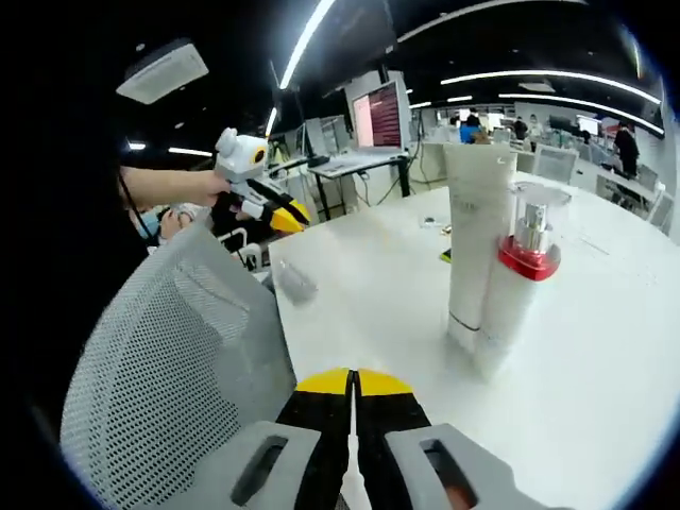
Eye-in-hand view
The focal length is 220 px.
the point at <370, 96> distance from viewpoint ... 64 cm.
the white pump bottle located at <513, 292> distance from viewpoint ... 11 cm.
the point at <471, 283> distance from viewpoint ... 16 cm.
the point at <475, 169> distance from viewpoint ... 12 cm.
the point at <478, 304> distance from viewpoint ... 16 cm.
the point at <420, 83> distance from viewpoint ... 384 cm.
